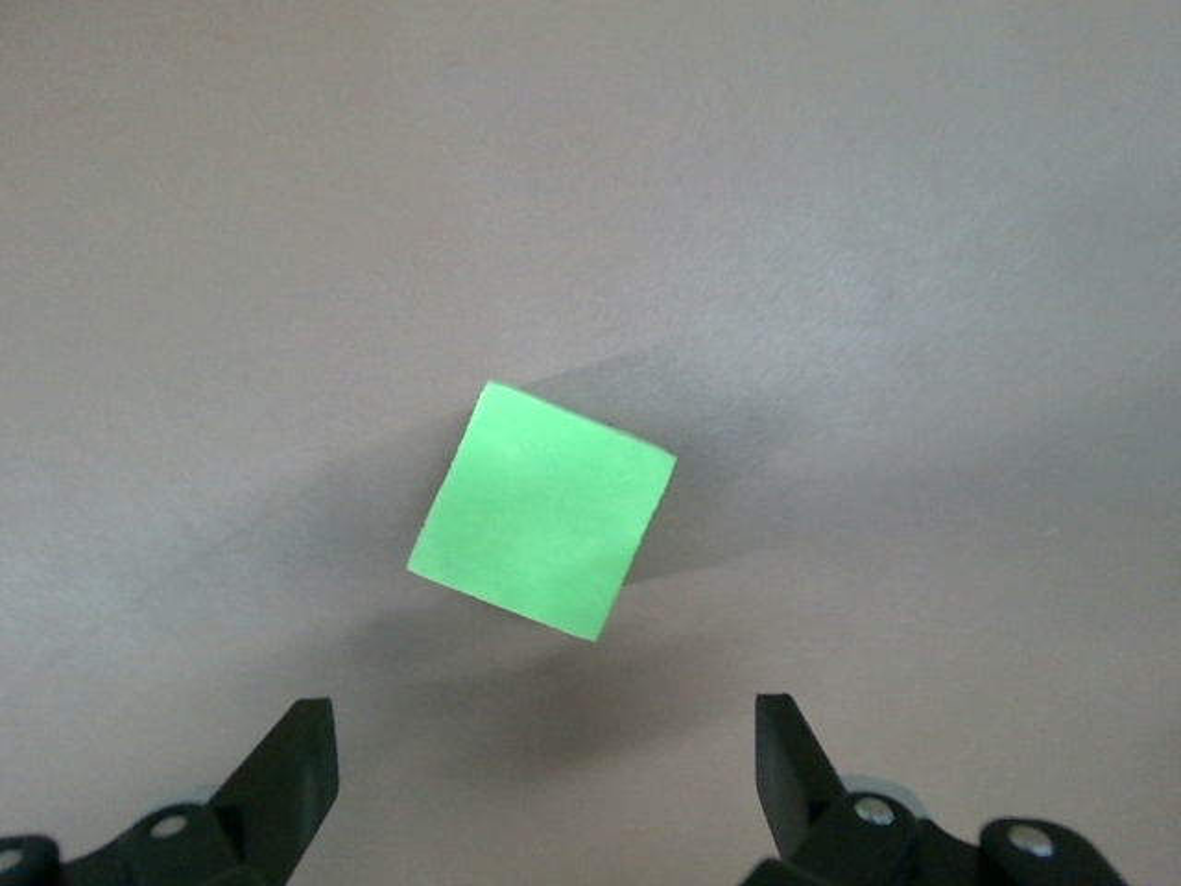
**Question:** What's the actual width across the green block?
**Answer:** 6 cm

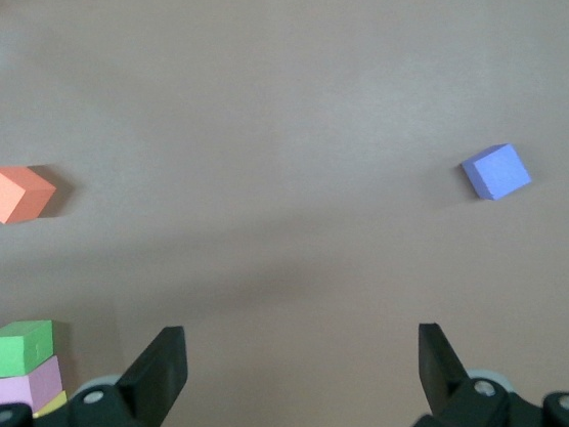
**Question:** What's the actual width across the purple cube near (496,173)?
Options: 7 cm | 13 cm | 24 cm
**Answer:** 7 cm

